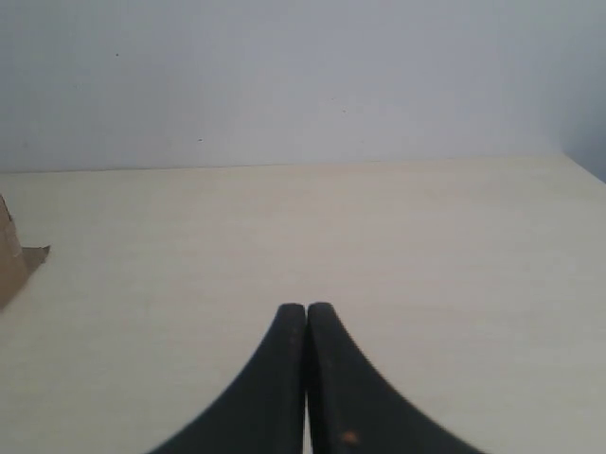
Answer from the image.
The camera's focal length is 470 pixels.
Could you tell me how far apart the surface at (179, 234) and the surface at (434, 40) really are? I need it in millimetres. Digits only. 411
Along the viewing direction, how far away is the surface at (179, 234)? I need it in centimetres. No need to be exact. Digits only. 53
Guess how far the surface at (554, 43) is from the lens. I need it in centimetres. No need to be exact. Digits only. 63
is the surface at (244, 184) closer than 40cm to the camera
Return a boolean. False
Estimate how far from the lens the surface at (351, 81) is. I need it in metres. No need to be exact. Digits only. 0.65
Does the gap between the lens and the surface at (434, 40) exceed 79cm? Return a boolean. False
